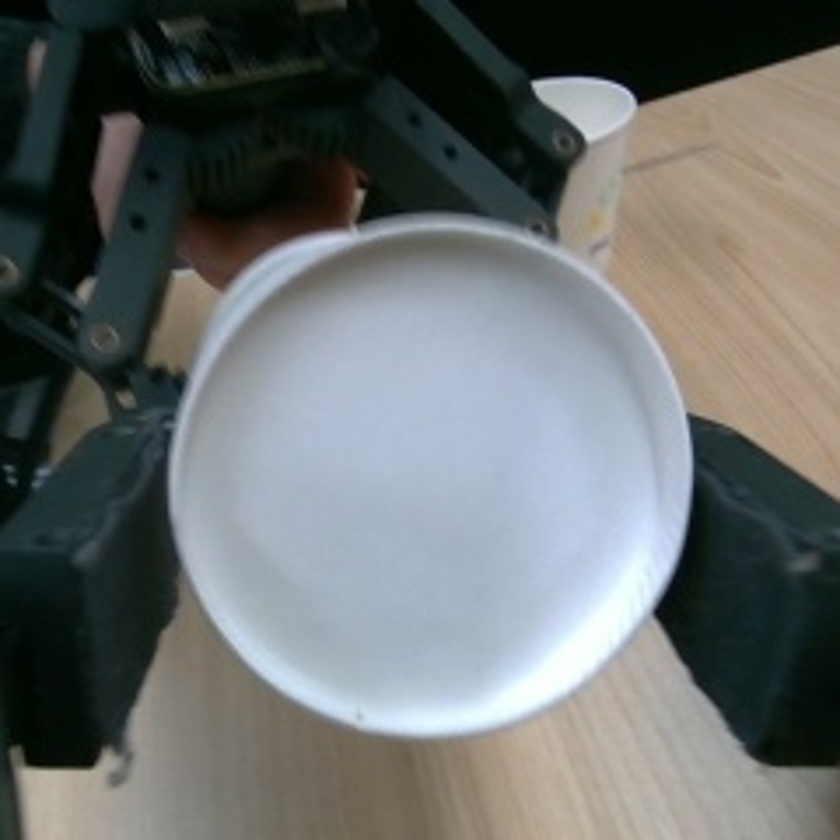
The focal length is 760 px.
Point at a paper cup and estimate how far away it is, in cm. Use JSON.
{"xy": [432, 463], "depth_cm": 8.1}
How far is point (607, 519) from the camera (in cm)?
8.2
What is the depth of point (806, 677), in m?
0.07
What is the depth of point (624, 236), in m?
0.40
